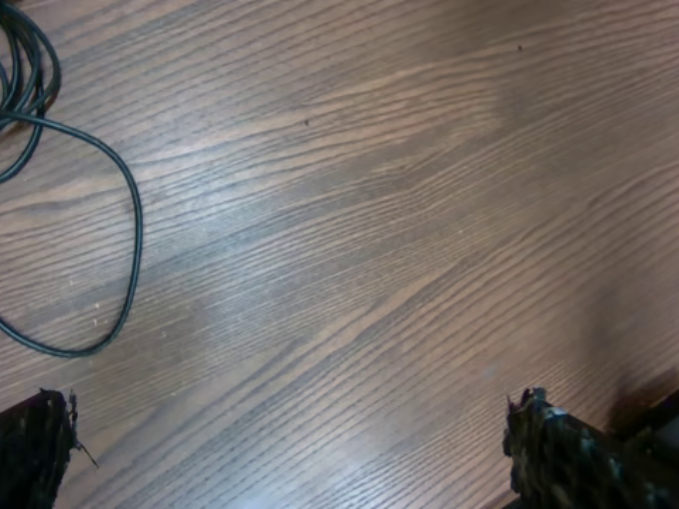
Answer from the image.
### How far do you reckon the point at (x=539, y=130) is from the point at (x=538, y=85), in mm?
42 mm

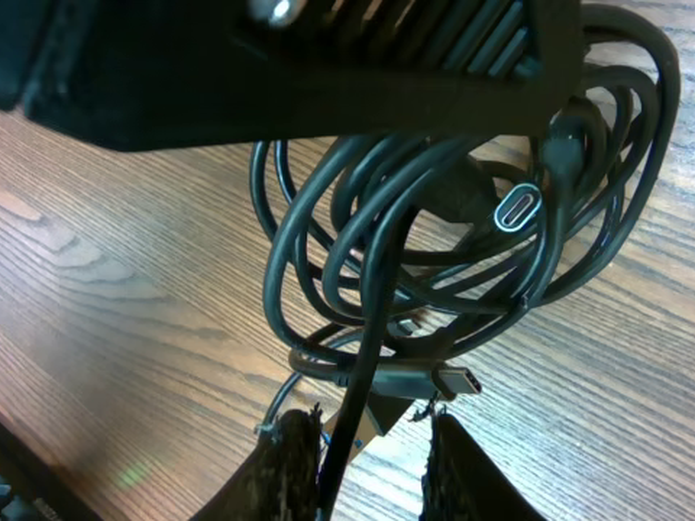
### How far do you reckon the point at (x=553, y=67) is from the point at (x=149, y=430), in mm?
337 mm

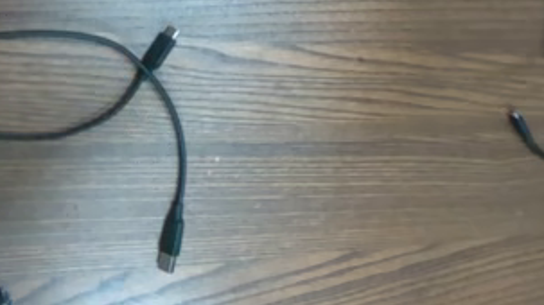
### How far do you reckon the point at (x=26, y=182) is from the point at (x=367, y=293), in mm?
277 mm

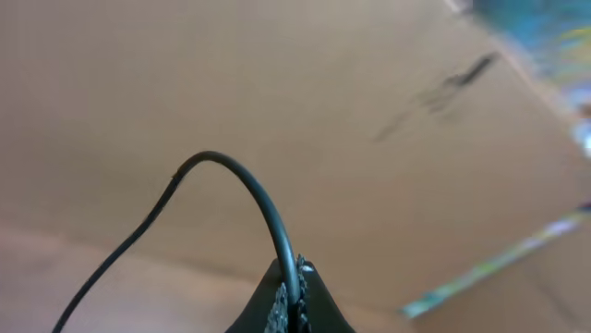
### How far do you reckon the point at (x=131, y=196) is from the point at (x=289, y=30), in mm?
423 mm

